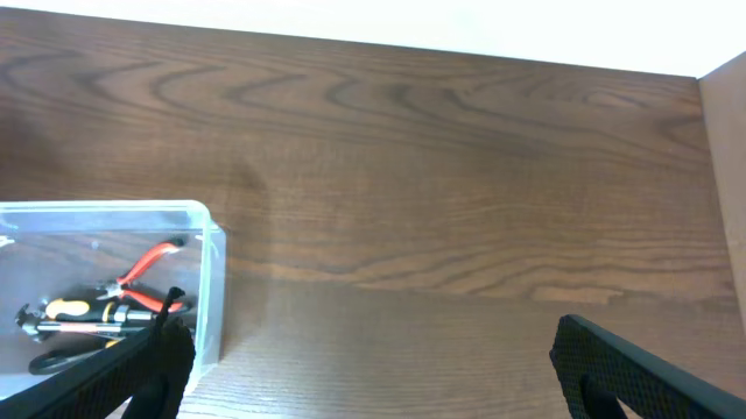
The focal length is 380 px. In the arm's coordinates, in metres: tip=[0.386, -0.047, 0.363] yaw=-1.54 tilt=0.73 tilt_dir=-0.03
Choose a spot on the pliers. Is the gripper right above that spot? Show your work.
Pliers: pixel (118, 289)
Going straight down, the gripper lands at: (352, 327)
Gap right in the picture ≈ -0.271 m
Gap up in the picture ≈ 0.039 m
Picture right, in the arm's axes = (cos(yaw), sin(yaw)) = (cos(-1.54), sin(-1.54)) = (0.031, -1.000)
Picture up, in the arm's axes = (-sin(yaw), cos(yaw)) = (1.000, 0.031)
Move = gap right · picture right + gap up · picture up = -0.271 · (0.031, -1.000) + 0.039 · (1.000, 0.031) = (0.031, 0.272) m
Target = tip + move = (0.386, -0.047) + (0.031, 0.272) = (0.417, 0.225) m
Distance to move = √(0.031² + 0.272²) = 0.274 m
Lined up (within 0.02 m)? 0.274 ≥ 0.02, so no
